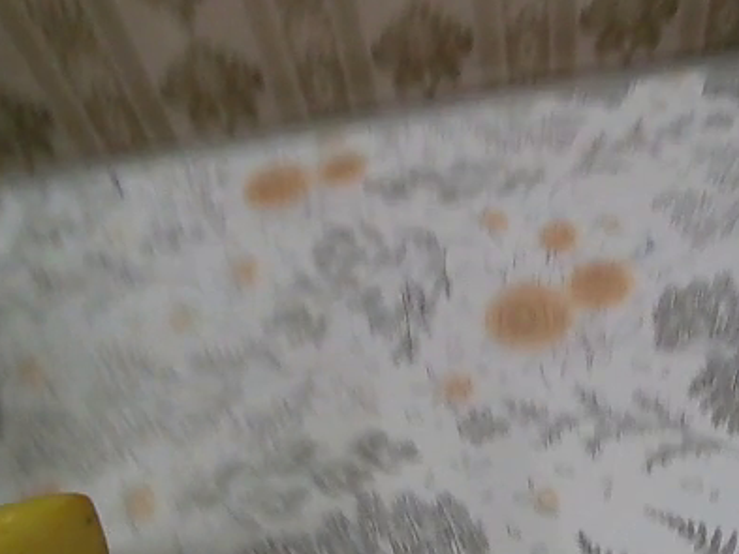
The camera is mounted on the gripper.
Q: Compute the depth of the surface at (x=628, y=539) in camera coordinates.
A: 28 centimeters
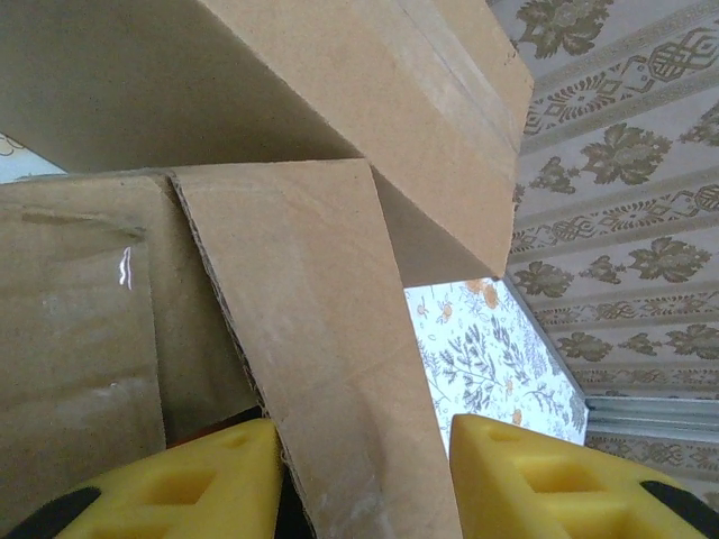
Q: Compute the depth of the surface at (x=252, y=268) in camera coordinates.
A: 9 centimeters
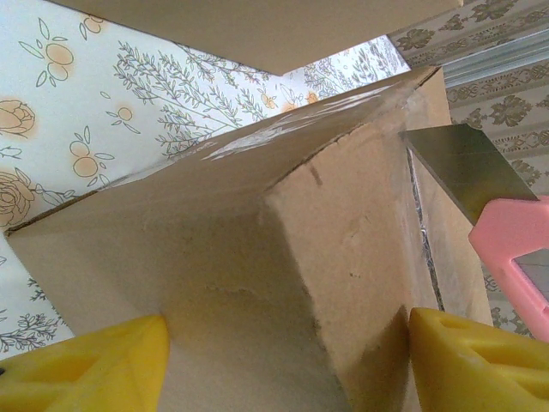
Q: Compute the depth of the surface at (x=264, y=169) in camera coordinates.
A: 7 centimeters
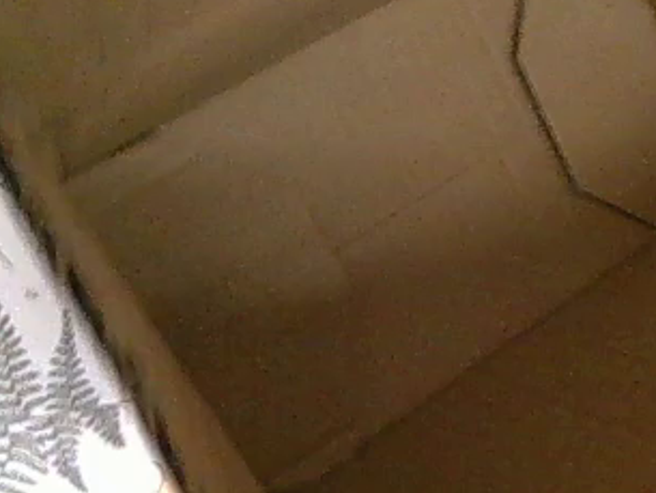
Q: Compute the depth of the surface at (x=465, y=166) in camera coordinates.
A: 30 centimeters
